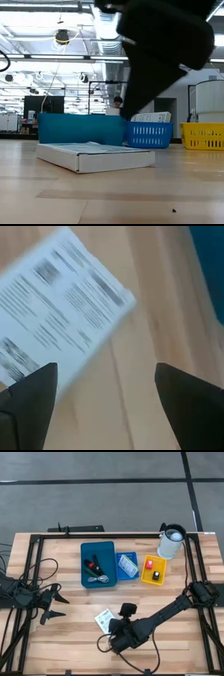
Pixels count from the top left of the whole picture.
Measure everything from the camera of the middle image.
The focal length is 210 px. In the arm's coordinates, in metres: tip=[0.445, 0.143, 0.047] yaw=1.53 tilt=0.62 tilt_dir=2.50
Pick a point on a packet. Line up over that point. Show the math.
Packet: at (38, 307)
Spot straight below the gripper: (81, 368)
Offset right in the picture ≈ -0.032 m
Offset up in the picture ≈ 0.040 m
Picture right, in the arm's axes = (cos(yaw), sin(yaw)) = (cos(1.53), sin(1.53)) = (0.041, 0.999)
Picture up, in the arm's axes = (-sin(yaw), cos(yaw)) = (-0.999, 0.041)
Move = offset right × picture right + offset up × picture up = -0.032 × (0.041, 0.999) + 0.040 × (-0.999, 0.041) = (-0.041, -0.030) m
New position = tip + move = (0.445, 0.143) + (-0.041, -0.030) = (0.404, 0.113) m
Length of the move = √((-0.041)² + (-0.030)²) = 0.051 m
Lined up before the move (within 0.02 m)? 0.051 ≥ 0.02, so no
